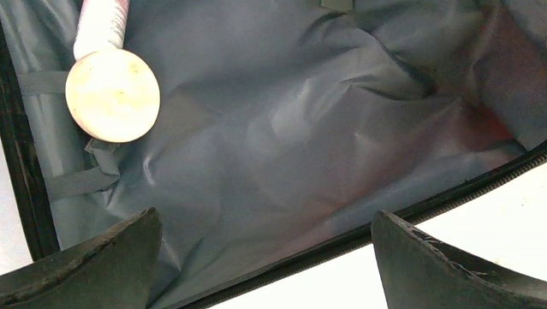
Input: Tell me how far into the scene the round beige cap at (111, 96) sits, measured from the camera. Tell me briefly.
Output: The depth is 35.2 centimeters.
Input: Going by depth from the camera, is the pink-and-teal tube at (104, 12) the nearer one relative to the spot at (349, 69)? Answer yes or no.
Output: No.
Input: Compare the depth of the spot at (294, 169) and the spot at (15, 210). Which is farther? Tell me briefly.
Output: Looks like the spot at (15, 210).
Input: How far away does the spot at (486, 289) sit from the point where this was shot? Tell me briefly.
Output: Approximately 7.1 centimeters.
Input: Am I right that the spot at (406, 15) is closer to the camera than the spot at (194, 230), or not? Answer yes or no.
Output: Yes.
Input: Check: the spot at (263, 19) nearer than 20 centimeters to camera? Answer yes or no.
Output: No.
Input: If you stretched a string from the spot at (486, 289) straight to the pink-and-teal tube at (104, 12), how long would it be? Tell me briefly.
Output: ~41.5 centimeters
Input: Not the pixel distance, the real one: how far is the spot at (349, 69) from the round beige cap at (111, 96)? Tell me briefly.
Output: That's roughly 22.3 centimeters.
